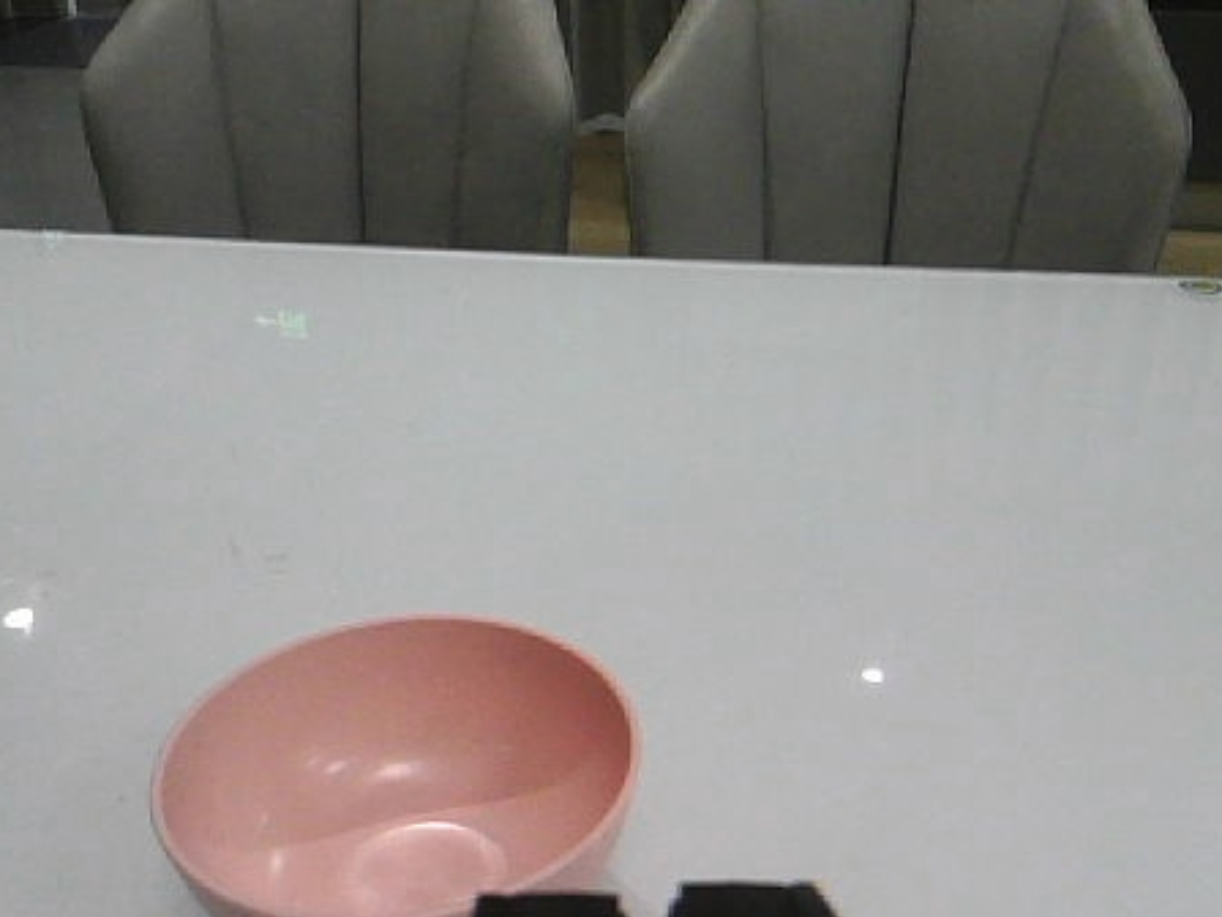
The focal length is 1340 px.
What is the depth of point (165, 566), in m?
0.571
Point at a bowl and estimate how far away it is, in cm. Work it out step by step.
Pixel: (391, 770)
Edges: (211, 911), (591, 664)
Apparent size = √((591 - 211)² + (911 - 664)²) = 453 px
Physical size ≈ 13.0 cm
Depth = focal length × physical size / apparent size = 1340 × 13.0 / 453 = 38.5 cm
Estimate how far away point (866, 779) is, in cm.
45.0
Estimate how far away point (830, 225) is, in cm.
125.7
